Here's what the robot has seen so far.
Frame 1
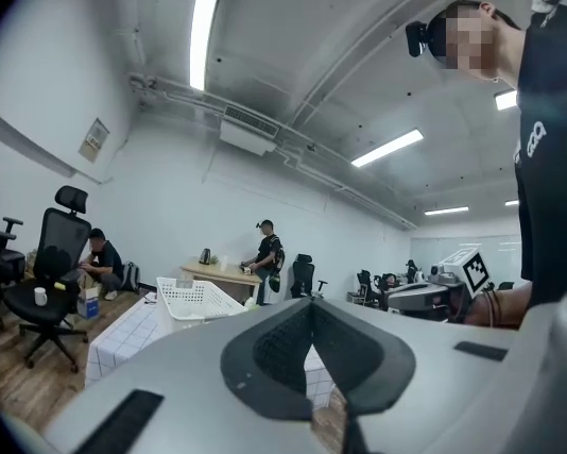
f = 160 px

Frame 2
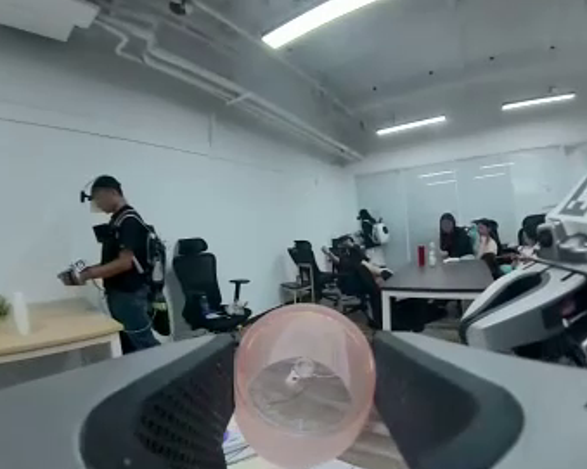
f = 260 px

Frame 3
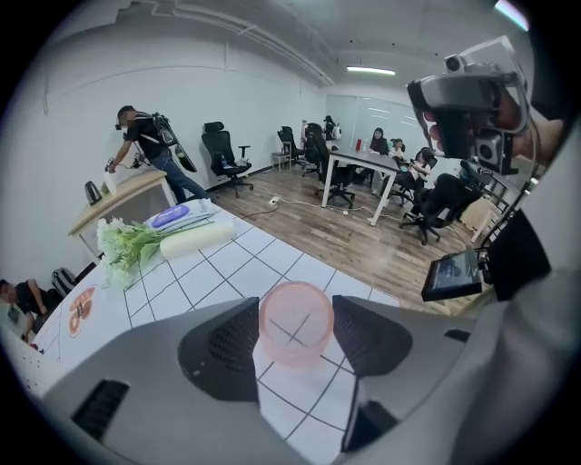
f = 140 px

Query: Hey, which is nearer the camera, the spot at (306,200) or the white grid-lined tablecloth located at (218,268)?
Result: the white grid-lined tablecloth located at (218,268)
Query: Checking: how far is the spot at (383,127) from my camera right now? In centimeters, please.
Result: 320cm
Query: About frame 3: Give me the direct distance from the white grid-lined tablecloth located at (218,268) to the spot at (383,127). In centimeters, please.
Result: 534cm
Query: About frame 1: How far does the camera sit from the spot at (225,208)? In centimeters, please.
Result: 289cm
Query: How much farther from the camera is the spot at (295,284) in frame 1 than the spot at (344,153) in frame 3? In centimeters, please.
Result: 149cm
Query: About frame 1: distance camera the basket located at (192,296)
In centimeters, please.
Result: 69cm
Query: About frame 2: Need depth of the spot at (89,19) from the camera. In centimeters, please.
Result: 128cm
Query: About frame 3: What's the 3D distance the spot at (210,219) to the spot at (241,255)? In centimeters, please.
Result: 17cm
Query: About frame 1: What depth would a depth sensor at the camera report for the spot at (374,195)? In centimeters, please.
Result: 404cm
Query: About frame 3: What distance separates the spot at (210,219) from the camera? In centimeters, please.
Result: 33cm
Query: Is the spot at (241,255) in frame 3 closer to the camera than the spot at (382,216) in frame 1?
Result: yes
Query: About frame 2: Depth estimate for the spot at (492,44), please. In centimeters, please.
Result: 270cm
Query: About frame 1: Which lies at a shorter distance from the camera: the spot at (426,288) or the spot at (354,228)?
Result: the spot at (426,288)
